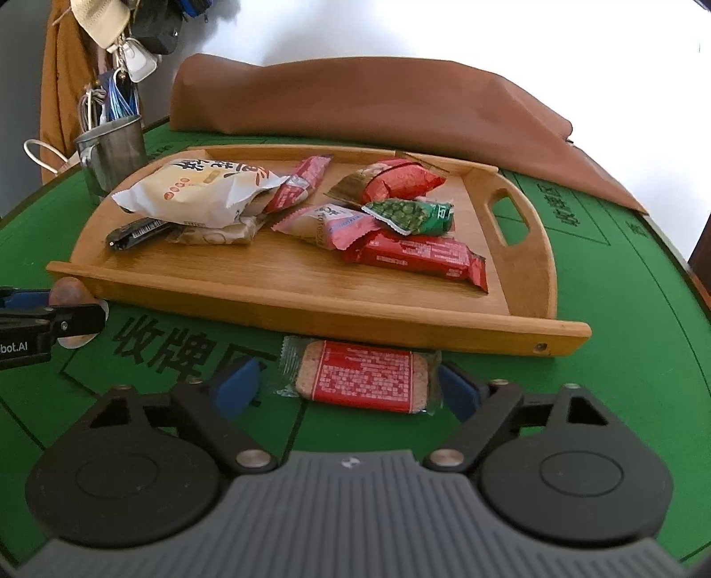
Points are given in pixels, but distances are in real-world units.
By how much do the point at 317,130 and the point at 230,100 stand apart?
16.9 centimetres

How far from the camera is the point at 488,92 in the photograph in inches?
18.09

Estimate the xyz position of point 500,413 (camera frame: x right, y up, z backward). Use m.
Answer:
(0.038, -0.032, -0.073)

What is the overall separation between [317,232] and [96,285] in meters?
0.160

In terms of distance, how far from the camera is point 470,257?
0.682ft

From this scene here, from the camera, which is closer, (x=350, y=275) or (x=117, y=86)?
(x=350, y=275)

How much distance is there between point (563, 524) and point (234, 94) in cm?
59.4

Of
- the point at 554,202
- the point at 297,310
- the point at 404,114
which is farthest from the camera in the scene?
the point at 404,114

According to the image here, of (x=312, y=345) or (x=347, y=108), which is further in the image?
(x=347, y=108)

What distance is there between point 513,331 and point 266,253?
164 mm

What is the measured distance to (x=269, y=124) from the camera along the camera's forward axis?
467 mm

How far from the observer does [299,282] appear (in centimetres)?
20.2

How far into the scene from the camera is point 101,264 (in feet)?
0.683

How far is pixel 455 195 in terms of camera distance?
12.07 inches

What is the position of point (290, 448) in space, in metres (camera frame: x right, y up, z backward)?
(-0.026, -0.073, -0.132)

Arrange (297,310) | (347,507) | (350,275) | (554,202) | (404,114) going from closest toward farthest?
(347,507), (297,310), (350,275), (554,202), (404,114)

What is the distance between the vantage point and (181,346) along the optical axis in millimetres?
172

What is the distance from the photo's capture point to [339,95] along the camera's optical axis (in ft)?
1.525

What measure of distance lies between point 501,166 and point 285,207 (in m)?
0.323

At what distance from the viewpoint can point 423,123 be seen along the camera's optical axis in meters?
0.429

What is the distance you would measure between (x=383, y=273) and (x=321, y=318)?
0.063 metres

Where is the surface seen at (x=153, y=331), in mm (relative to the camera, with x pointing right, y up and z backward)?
(-121, -30, -178)

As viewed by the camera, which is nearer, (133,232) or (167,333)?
(167,333)
